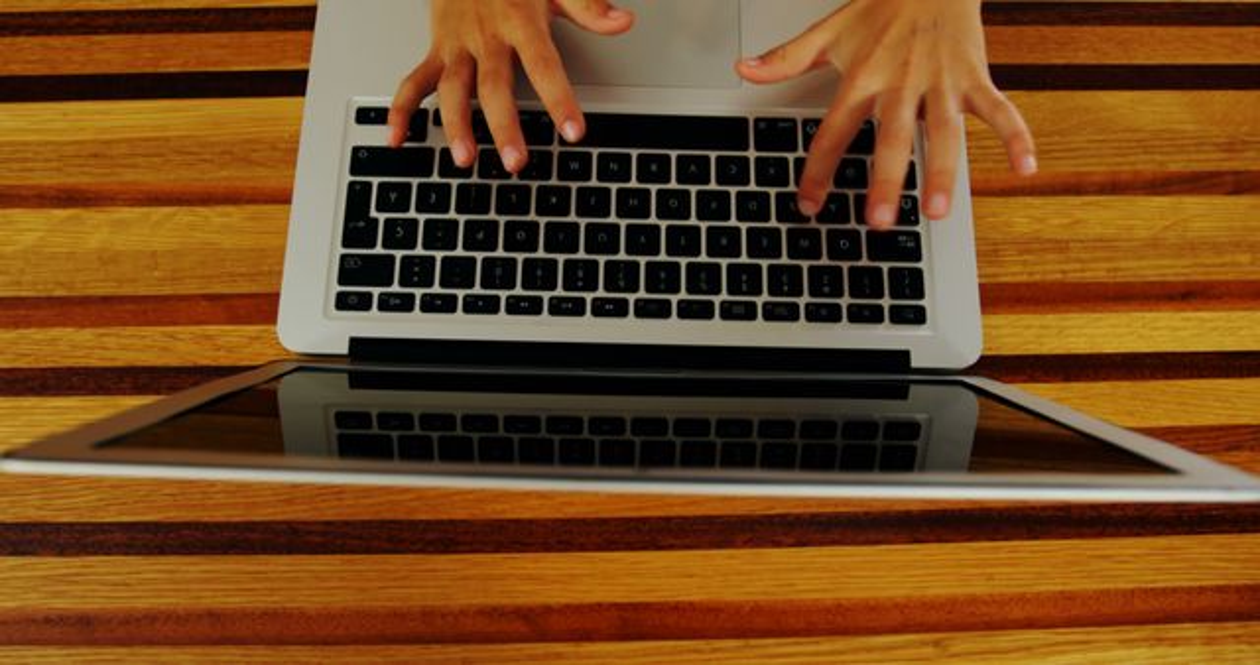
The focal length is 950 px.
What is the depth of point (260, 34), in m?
0.51
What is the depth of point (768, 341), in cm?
44.3
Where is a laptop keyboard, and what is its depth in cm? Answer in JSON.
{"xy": [623, 225], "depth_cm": 45.1}
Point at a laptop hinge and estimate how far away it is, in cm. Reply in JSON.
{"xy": [627, 357], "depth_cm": 44.4}
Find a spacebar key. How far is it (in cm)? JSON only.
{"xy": [666, 132], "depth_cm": 46.4}
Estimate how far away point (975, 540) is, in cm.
46.2
